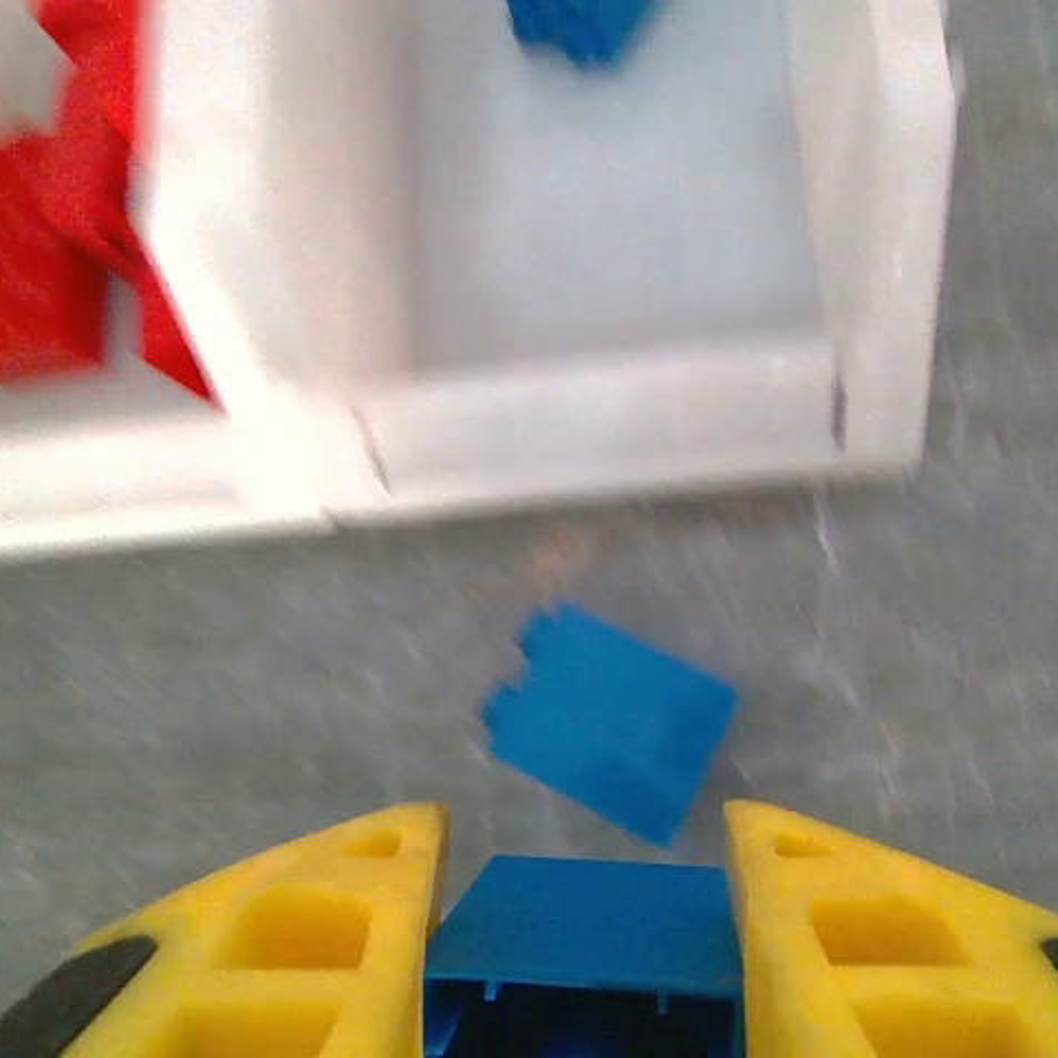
Give your best guess for how wide the blue lego at column 611, row 721 is. (Unit: cm)
Answer: 3.8cm
